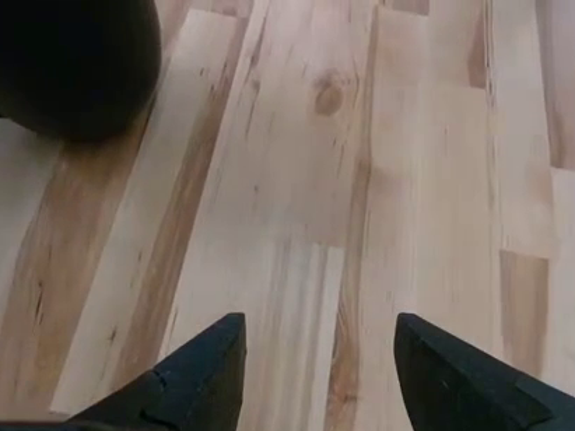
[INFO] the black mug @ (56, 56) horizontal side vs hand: left
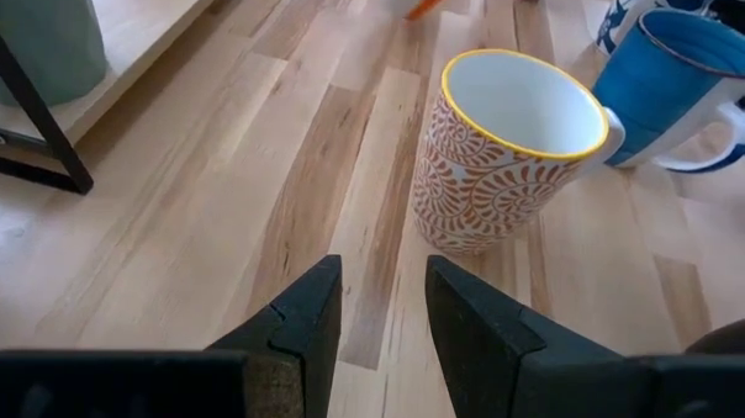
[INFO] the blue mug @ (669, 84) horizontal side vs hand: right
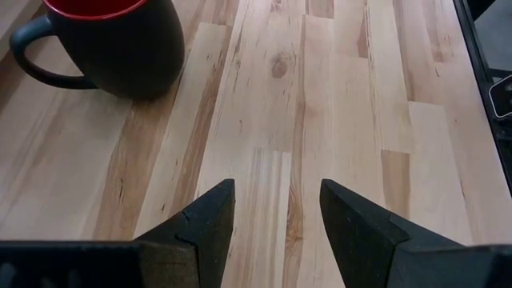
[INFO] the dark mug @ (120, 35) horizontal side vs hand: left
